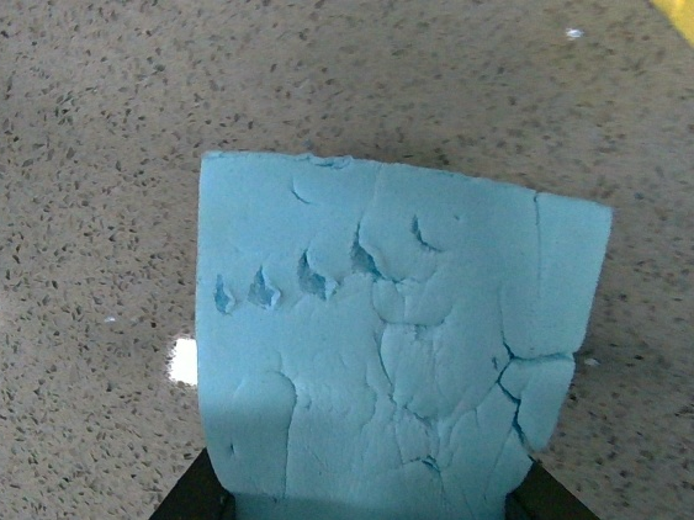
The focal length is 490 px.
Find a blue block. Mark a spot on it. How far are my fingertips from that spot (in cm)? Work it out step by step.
Where the fingertips would meet: pixel (338, 412), depth ~ 10.0 cm
Blue block: pixel (393, 311), depth ~ 6.8 cm
Ahead = object depth - fingertip depth = 6.8 - 10.0 = -3.2 cm
Right of the fingertips ~ 0.5 cm
Down from the fingertips ~ -2.1 cm
Straight-line distance = sqrt(ahead**2 + right**2 + down**2) = sqrt((-3.2)**2 + 0.5**2 + (-2.1)**2) = 3.9 cm
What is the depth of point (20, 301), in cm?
16.7
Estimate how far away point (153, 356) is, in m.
0.16
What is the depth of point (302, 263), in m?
0.07
